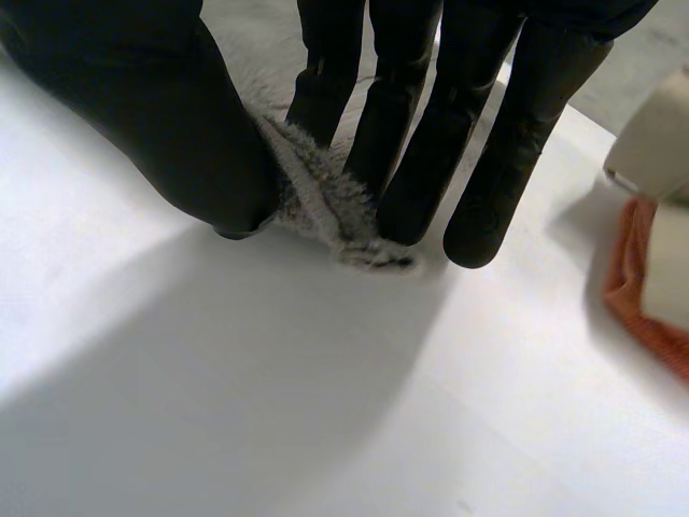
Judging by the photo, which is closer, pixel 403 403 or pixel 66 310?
pixel 66 310

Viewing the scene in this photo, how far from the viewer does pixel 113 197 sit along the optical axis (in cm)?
14.6

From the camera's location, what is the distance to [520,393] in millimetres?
163

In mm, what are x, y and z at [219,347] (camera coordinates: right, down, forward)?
(-37, 28, 127)

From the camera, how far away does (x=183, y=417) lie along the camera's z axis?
0.112 metres

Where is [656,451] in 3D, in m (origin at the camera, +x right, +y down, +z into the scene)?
(0.129, 0.081, 0.173)

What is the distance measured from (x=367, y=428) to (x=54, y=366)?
87mm

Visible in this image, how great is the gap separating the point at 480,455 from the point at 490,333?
55mm

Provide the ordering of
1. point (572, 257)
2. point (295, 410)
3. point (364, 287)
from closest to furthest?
1. point (295, 410)
2. point (364, 287)
3. point (572, 257)

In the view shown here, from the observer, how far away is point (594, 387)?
183 mm

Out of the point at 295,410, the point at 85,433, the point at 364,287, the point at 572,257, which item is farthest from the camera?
the point at 572,257

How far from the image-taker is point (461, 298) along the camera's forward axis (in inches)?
7.33

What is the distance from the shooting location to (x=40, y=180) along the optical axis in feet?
0.453

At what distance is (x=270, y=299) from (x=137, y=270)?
4.3 centimetres

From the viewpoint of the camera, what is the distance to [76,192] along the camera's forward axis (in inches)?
5.55

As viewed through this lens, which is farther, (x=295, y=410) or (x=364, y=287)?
(x=364, y=287)

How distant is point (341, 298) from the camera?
0.158m

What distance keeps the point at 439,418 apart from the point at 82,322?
11.3cm

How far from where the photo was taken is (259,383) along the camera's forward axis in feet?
0.411

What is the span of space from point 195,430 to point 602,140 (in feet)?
1.808

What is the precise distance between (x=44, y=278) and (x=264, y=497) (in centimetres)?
8.5

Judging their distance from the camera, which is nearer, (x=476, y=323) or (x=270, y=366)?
(x=270, y=366)

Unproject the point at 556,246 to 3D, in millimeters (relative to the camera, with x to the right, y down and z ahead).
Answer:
(129, -5, 254)
